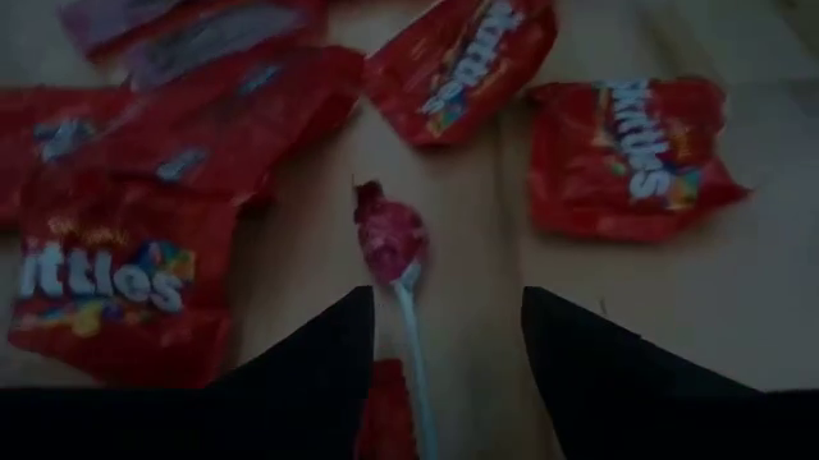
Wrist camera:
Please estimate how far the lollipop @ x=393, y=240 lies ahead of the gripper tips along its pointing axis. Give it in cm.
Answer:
I'd say 1.9 cm.
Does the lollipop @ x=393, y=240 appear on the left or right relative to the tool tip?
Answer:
Left.
